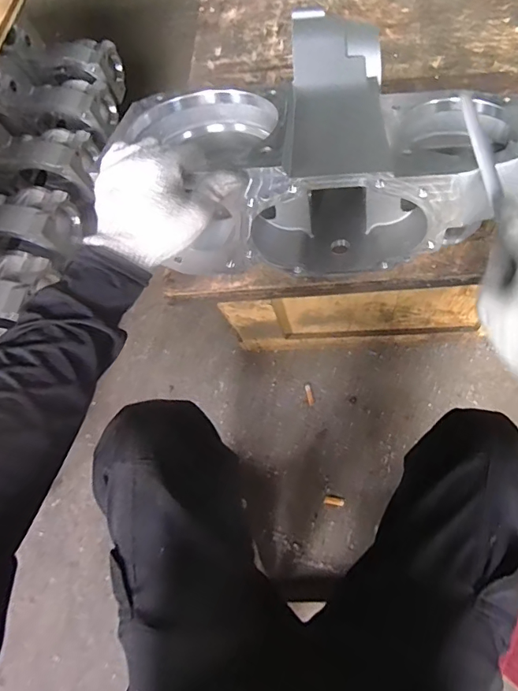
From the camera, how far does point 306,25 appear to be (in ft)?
1.573

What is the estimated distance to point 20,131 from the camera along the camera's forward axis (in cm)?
104.5

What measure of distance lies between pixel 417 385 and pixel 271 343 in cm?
34.2

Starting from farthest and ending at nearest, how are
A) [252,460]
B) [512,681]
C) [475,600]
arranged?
[252,460], [512,681], [475,600]

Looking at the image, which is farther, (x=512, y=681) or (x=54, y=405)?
(x=512, y=681)

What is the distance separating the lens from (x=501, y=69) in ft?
1.975

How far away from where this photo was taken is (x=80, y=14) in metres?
1.447

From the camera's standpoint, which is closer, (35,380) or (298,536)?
(35,380)

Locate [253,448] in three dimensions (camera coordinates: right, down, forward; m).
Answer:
(-0.002, 0.210, 1.018)

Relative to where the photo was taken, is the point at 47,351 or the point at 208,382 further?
the point at 208,382

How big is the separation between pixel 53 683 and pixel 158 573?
57.8 cm

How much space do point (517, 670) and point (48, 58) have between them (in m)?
1.612

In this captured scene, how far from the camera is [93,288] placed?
375 mm

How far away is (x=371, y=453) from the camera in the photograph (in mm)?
961

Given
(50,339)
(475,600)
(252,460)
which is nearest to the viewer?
(50,339)

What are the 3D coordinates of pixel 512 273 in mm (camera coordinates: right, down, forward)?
(202, -56, 321)

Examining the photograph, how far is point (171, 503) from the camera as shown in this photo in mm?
575

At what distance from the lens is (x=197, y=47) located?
2.373 ft

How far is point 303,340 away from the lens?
1.013 metres

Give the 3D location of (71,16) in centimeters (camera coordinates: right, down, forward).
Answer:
(-63.6, -112.2, 144.5)

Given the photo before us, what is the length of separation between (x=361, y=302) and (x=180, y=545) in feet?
1.572

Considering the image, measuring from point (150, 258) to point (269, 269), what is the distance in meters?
0.211

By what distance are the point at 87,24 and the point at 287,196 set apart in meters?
1.549
